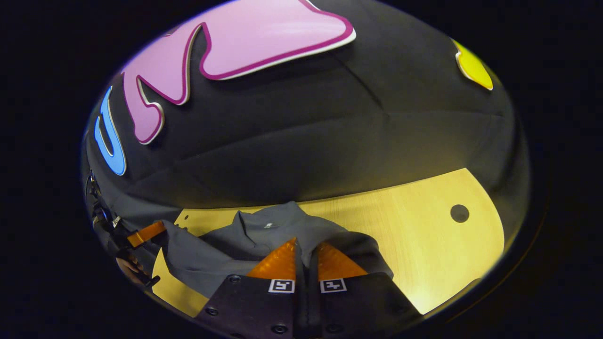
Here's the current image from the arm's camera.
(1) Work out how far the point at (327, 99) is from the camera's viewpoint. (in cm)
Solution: About 14.2cm.
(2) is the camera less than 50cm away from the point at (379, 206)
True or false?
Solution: True.
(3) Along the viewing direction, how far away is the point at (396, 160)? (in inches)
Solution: About 9.1in.
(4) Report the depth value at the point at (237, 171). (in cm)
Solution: About 24.3cm.
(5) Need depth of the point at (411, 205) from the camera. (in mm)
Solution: About 263mm.
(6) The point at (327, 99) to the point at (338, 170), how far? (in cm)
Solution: About 14.2cm.
